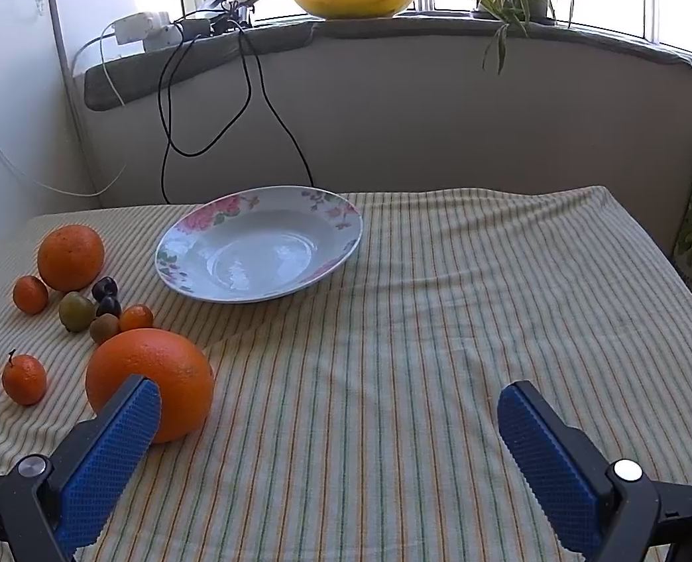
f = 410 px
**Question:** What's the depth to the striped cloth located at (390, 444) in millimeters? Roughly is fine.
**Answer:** I'd say 201 millimetres.

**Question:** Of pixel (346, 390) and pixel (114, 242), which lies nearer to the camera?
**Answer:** It looks like pixel (346, 390) is nearer.

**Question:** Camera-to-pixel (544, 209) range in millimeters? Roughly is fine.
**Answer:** Depth: 373 millimetres.

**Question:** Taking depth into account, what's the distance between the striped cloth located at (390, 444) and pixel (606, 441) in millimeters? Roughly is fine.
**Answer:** The distance is about 123 millimetres.

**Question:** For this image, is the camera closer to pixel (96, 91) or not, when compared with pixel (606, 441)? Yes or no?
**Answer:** No

